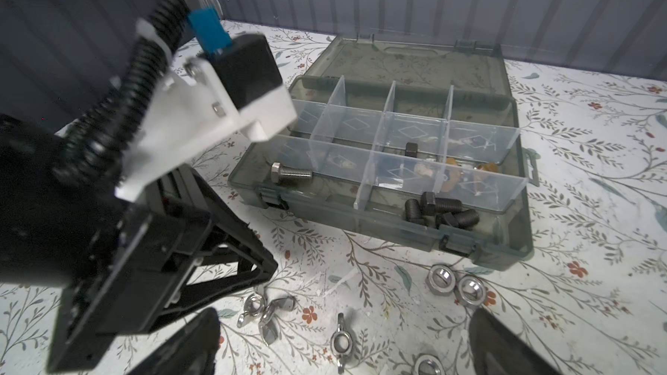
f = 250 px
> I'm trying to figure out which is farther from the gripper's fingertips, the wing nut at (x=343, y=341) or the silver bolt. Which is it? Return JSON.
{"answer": "silver bolt"}
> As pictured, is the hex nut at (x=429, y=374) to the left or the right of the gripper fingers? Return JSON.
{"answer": "right"}
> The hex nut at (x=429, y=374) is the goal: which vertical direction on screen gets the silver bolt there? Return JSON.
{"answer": "down"}
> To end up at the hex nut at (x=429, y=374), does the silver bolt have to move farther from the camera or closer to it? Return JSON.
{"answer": "closer"}
